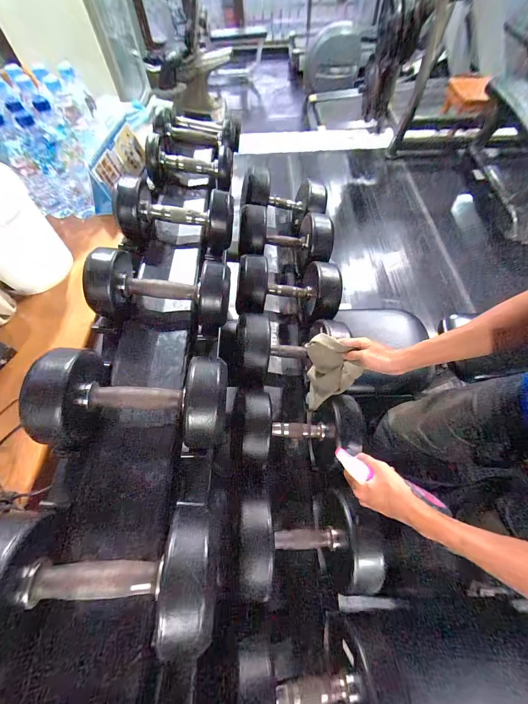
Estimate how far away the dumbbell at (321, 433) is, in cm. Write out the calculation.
Edge pixels: (242, 427), (364, 434)
Physical span: about 27.3 cm
Span in the image = sqrt((364 - 242)^2 + (434 - 427)^2) = 122 px
Focal length: about 280 px
Distance = focal length * physical span / span in the image = 280 * 27.3 / 122 = 62.7 cm
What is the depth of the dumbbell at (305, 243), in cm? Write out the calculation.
Edge pixels: (239, 234), (333, 246)
Physical span: about 31.9 cm
Span in the image = sqrt((333 - 239)^2 + (246 - 234)^2) = 95 px
Distance = focal length * physical span / span in the image = 280 * 31.9 / 95 = 94.0 cm
